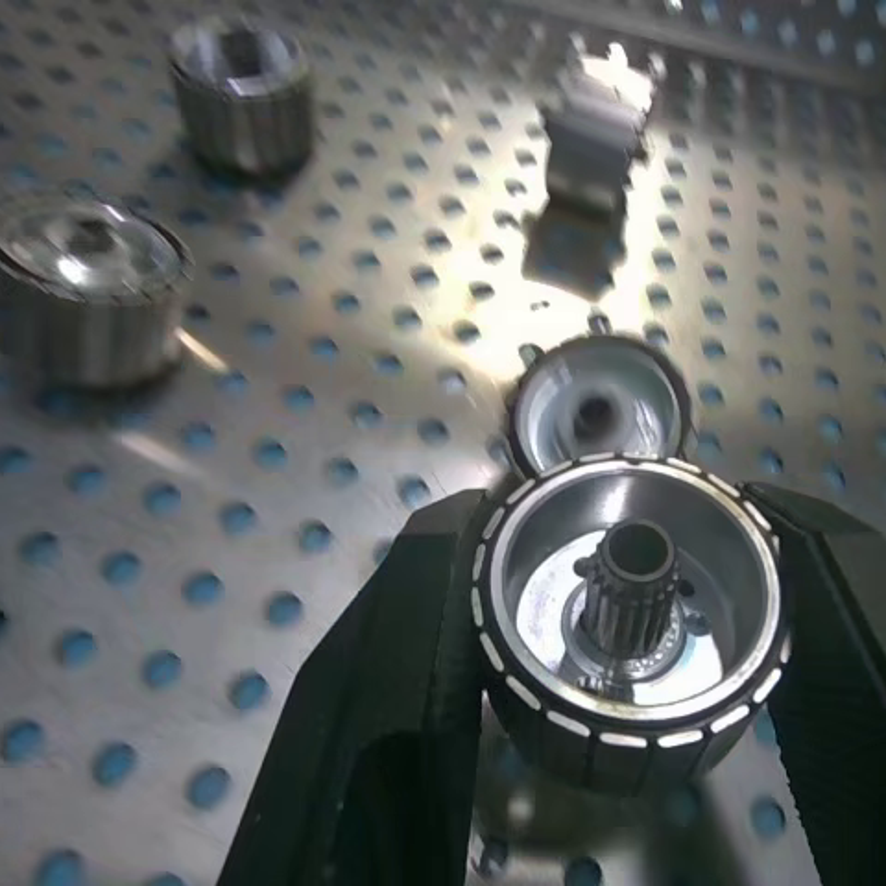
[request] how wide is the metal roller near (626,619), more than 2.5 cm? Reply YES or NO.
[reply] YES
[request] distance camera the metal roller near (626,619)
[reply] ~8.3 cm
